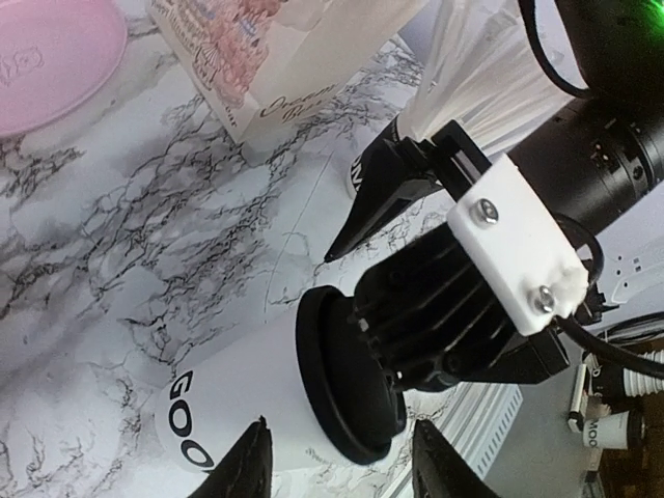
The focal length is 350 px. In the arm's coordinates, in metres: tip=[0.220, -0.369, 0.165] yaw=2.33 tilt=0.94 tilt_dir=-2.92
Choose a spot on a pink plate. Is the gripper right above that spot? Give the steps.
Pink plate: at (86, 33)
Going straight down, the gripper lands at: (286, 423)
Gap right in the image ≈ -0.174 m
Gap up in the image ≈ 0.292 m
Image right, in the arm's axes = (cos(yaw), sin(yaw)) = (cos(2.33), sin(2.33)) = (-0.688, 0.725)
Image up, in the arm's axes = (-sin(yaw), cos(yaw)) = (-0.725, -0.688)
Move = gap right × image right + gap up × image up = -0.174 × (-0.688, 0.725) + 0.292 × (-0.725, -0.688) = (-0.092, -0.327) m
Goal = tip + move = (0.220, -0.369) + (-0.092, -0.327) = (0.128, -0.696) m
Distance to move = √((-0.092)² + (-0.327)²) = 0.340 m
Lined up (within 0.02 m)? 0.340 ≥ 0.02, so no
